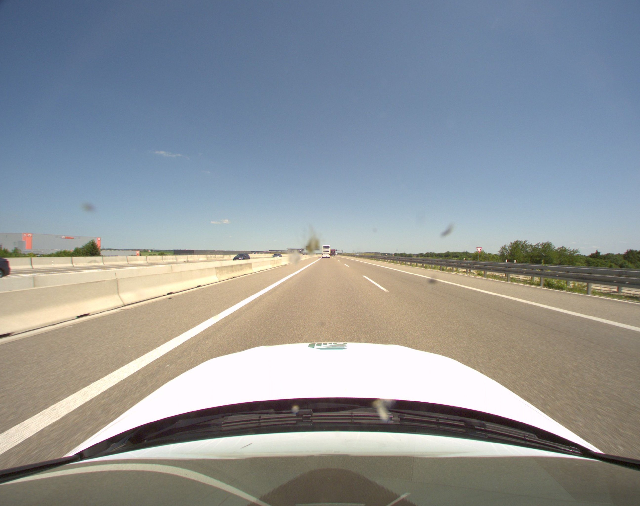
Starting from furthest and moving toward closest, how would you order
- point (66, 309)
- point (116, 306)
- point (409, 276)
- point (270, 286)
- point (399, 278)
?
point (409, 276) → point (399, 278) → point (270, 286) → point (116, 306) → point (66, 309)

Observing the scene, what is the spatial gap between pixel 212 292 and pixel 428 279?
1101 centimetres

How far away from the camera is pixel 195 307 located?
6.82 metres

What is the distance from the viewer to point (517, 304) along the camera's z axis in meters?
6.95

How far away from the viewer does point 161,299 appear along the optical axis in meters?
8.21

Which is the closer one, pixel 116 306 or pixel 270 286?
pixel 116 306

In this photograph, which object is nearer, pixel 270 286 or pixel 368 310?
pixel 368 310

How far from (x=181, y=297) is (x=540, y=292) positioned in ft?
43.1

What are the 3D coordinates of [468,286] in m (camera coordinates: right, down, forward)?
(6.43, 1.52, 10.68)

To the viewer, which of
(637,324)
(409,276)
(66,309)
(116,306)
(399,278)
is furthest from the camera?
(409,276)

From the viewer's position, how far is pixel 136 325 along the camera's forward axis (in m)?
5.21

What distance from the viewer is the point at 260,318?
18.8ft

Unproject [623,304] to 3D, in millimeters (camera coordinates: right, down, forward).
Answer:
(8580, 1488, 6882)

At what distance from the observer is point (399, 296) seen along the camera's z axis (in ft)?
26.9

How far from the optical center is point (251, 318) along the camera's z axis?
5713 millimetres

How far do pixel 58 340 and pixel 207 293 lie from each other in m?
4.86

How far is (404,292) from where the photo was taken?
9.12m

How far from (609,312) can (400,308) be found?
5.05 m

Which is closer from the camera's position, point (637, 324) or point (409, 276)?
point (637, 324)

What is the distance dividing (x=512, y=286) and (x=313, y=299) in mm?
8930

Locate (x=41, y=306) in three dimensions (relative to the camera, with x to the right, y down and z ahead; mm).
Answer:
(-6115, 1172, 5181)

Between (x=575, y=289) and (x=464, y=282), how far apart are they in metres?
4.07

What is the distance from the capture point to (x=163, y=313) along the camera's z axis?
6.17 m
